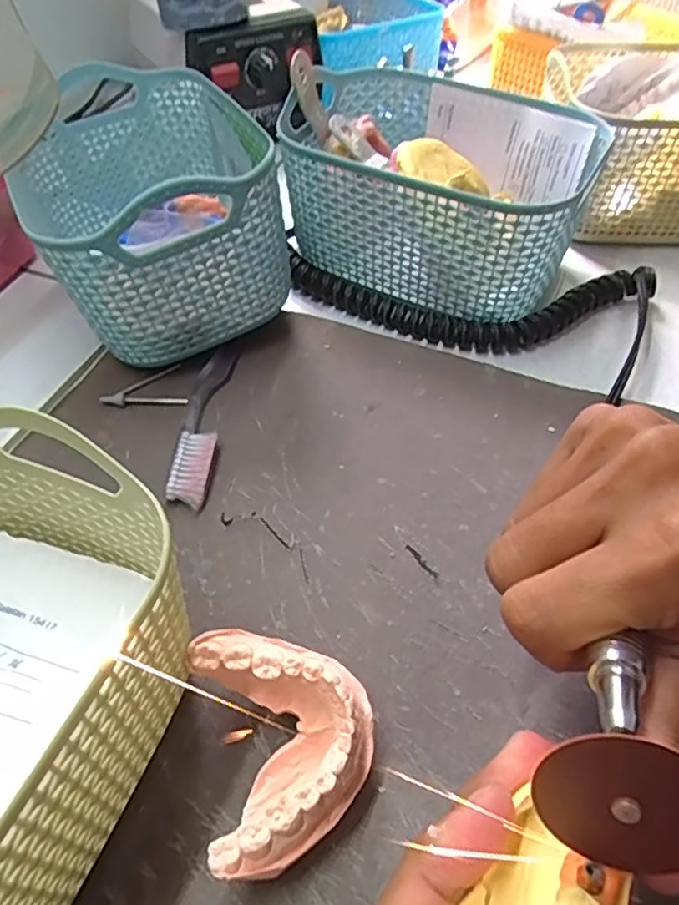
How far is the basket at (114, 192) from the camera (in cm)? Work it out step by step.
Endpoints: (147, 70), (147, 368)
Actual size ~ 16.0 cm
Size in the image = 368 - 70 = 298 px
Focal length ~ 630 px
Distance = focal length * actual size / size in the image = 630 * 16.0 / 298 = 33.8 cm
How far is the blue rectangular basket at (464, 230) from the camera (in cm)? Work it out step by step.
Endpoints: (276, 133), (588, 202)
Actual size ~ 18.5 cm
Size in the image = sqrt((588 - 276)**2 + (202 - 133)**2) = 320 px
Distance = focal length * actual size / size in the image = 630 * 18.5 / 320 = 36.4 cm
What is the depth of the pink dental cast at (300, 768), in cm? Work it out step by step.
Endpoints: (265, 636), (265, 880)
Actual size ~ 7.8 cm
Size in the image = 880 - 636 = 244 px
Distance = focal length * actual size / size in the image = 630 * 7.8 / 244 = 20.1 cm
